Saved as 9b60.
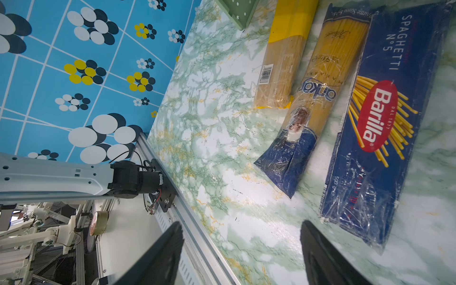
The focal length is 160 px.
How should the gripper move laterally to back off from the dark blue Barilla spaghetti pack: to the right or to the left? Left.
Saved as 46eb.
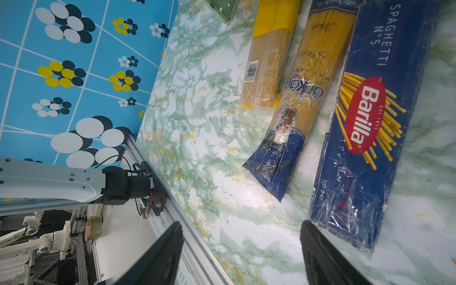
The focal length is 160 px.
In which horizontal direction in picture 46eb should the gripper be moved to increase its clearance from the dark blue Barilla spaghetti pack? Left.
